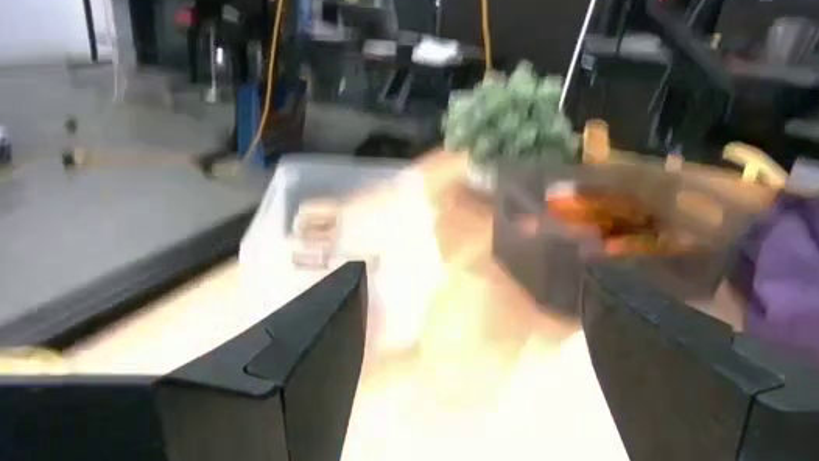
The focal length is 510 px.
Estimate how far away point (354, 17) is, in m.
2.543
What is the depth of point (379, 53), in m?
2.295
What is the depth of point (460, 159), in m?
0.735
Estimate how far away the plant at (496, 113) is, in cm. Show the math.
Real size ≈ 12.2 cm
Endpoints: (445, 117), (557, 110)
Size in pixels = √((557 - 445)² + (117 - 110)²) = 112 px
Depth = focal length · real size / size in pixels = 510 · 12.2 / 112 = 55.6 cm
